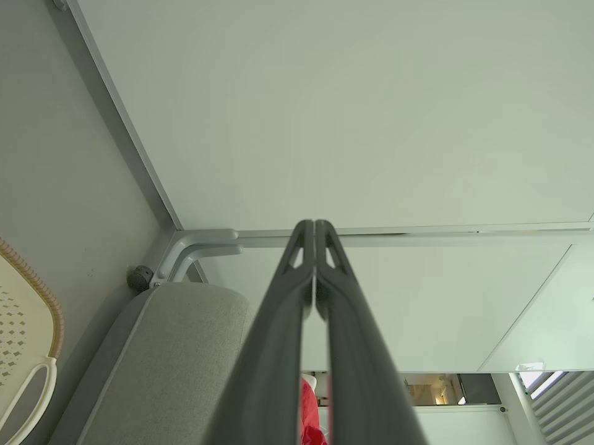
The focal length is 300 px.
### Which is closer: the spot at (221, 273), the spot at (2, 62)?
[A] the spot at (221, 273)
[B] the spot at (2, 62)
[B] the spot at (2, 62)

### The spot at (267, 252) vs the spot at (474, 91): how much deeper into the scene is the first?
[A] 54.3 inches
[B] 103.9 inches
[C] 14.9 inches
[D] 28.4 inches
[C] 14.9 inches

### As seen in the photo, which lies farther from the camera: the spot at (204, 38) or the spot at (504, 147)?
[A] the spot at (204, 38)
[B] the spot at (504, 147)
[B] the spot at (504, 147)

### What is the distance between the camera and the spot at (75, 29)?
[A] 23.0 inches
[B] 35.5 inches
[A] 23.0 inches

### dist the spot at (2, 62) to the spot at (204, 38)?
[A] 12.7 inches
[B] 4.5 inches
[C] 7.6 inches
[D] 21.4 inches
[A] 12.7 inches

